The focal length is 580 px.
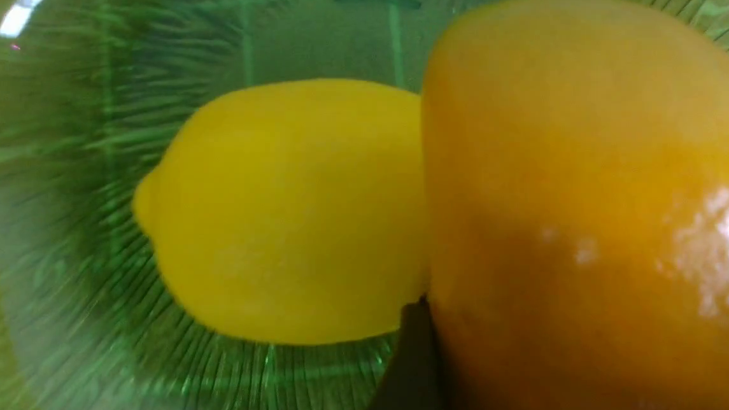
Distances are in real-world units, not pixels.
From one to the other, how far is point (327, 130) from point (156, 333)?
10.0 centimetres

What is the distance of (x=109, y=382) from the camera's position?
0.18 m

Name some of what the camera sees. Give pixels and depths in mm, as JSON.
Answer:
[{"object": "lemon", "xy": [286, 211], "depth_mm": 130}, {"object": "mango", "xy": [592, 211], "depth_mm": 79}]

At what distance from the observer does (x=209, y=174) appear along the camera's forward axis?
0.13m

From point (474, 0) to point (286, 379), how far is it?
0.442 feet

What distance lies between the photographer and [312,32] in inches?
7.67

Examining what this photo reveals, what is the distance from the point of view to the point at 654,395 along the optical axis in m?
0.08

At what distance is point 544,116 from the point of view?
0.277 feet

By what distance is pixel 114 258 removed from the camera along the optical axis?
191 millimetres

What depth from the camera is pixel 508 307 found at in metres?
0.09

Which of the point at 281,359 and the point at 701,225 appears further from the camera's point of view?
the point at 281,359

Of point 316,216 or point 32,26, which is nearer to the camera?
point 316,216

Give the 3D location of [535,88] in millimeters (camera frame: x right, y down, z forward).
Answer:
(25, -17, 86)

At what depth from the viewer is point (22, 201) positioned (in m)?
0.18

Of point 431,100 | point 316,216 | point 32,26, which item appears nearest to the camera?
point 431,100

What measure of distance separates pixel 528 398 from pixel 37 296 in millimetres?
158

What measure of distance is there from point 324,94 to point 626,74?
74mm

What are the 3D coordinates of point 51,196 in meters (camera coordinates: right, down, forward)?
(-0.100, -0.003, 0.186)
